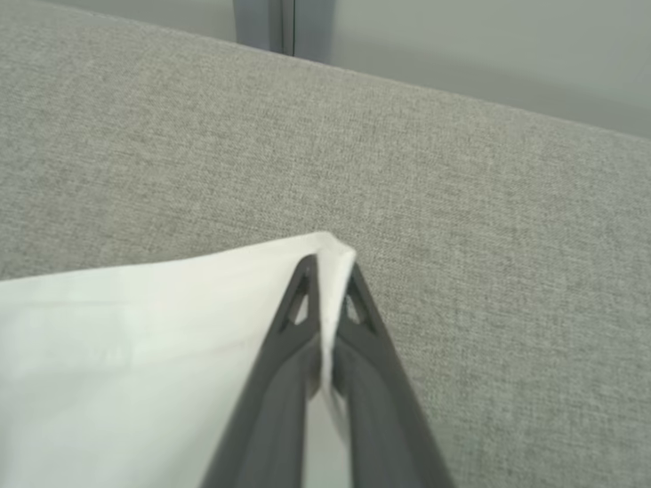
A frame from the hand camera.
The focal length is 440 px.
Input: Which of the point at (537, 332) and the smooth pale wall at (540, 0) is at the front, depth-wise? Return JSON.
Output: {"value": "point at (537, 332)"}
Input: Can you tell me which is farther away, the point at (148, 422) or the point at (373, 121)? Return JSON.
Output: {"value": "point at (373, 121)"}
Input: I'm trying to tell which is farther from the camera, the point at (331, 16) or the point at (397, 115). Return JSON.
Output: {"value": "point at (331, 16)"}
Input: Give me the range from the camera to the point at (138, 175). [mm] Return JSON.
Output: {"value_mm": 146}
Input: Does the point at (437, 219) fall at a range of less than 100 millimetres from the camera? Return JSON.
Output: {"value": false}
